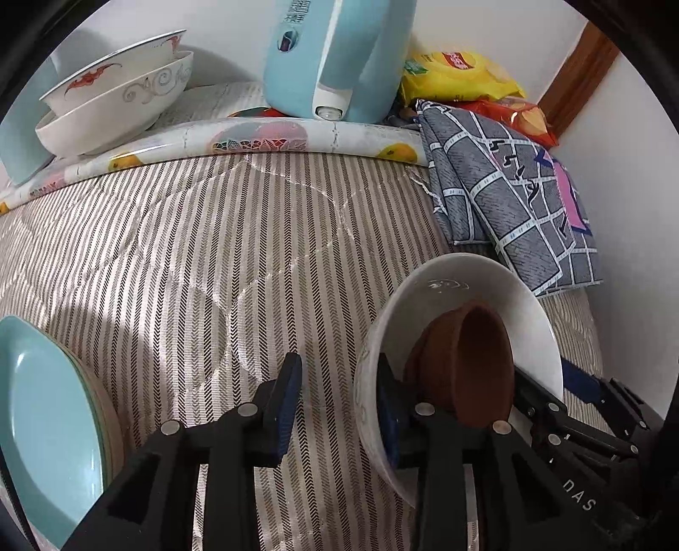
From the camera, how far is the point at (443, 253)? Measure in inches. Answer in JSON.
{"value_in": 7}

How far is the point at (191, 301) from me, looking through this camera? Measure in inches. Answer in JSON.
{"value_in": 5}

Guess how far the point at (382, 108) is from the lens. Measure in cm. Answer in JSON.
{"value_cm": 21}

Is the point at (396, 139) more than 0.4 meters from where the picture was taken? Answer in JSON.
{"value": false}

